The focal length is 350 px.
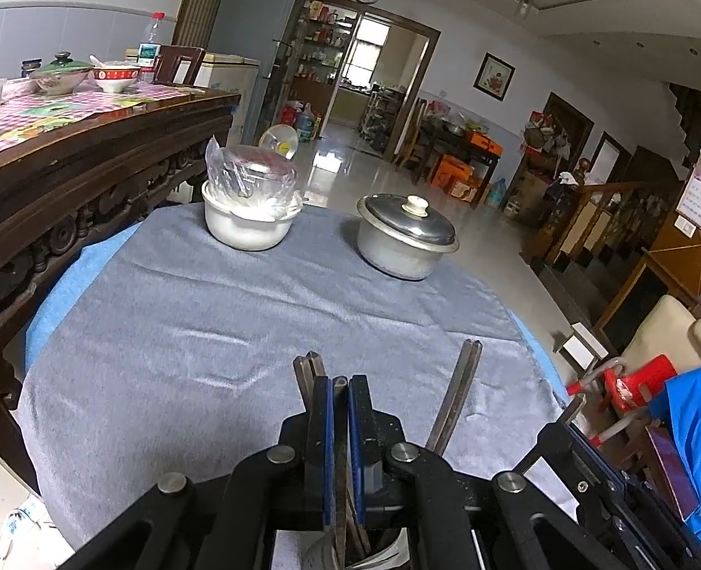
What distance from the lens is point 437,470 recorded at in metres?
0.077

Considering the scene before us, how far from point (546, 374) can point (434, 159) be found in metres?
4.182

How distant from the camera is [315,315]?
20.04 inches

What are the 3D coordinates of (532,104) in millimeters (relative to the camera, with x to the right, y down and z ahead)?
(2673, -2632, 4045)

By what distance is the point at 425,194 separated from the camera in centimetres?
373.3

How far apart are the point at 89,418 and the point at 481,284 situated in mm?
812

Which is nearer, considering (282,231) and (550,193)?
(282,231)

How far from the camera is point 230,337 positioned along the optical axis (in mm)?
415

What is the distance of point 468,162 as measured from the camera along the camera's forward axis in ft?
13.593

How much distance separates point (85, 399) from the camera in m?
0.266

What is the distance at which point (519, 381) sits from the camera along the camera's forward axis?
1.780 ft

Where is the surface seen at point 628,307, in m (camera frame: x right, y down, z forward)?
(1.973, 0.136, 1.869)

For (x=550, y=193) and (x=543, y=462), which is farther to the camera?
(x=550, y=193)

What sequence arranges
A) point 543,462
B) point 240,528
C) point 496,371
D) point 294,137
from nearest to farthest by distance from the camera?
point 240,528
point 543,462
point 496,371
point 294,137

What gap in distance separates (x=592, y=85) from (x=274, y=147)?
4.855 metres

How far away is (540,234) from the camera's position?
311.7 cm

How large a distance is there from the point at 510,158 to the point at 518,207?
0.735 metres

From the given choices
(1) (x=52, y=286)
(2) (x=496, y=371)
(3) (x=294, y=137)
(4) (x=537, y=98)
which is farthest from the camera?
(4) (x=537, y=98)

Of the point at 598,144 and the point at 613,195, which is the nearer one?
the point at 613,195

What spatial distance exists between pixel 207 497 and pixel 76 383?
331mm

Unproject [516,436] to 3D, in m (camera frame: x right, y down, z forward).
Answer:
(0.246, 0.219, 0.431)

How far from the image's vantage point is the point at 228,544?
0.052 meters

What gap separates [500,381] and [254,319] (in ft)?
1.321
